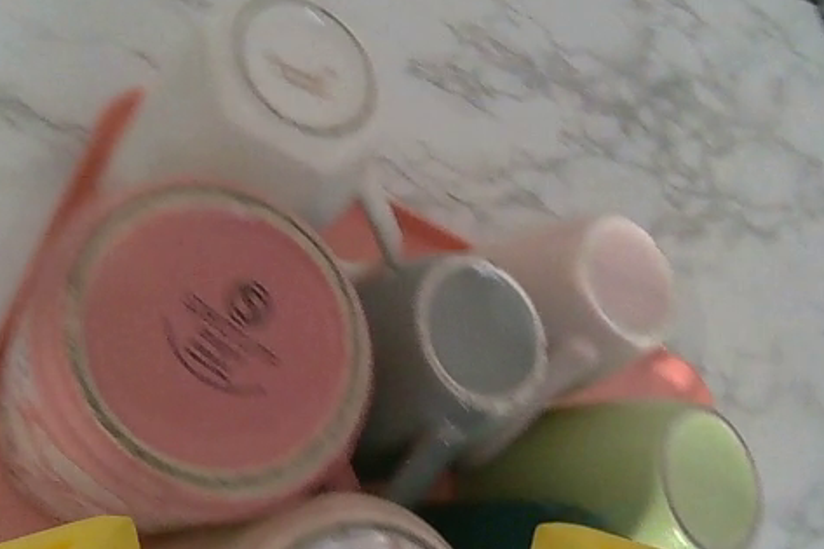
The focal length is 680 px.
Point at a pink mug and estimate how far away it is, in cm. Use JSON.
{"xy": [187, 368], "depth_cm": 15.5}
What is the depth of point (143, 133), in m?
0.217
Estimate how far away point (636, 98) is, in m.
0.488
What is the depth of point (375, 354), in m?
0.215
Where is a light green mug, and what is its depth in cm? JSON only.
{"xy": [664, 469], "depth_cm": 23.9}
